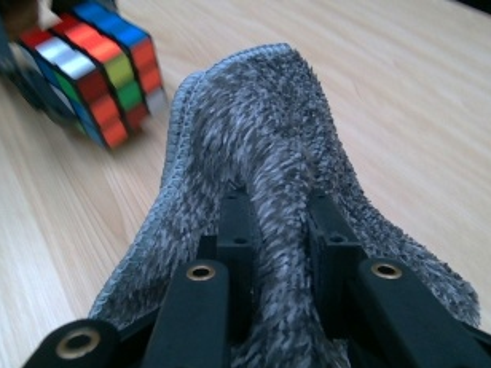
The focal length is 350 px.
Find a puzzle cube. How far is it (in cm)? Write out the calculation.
Location: (91, 54)
Edges: (60, 97), (148, 35)
Apparent size = sqrt((148 - 60)^2 + (97 - 35)^2) = 108 px
Actual size: about 6.5 cm
Distance = focal length * actual size / apparent size = 350 * 6.5 / 108 = 21.1 cm
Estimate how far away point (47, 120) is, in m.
0.269
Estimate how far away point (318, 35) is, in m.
0.368
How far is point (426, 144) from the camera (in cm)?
26.5
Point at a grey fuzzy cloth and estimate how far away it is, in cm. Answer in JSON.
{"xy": [254, 139], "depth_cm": 10.6}
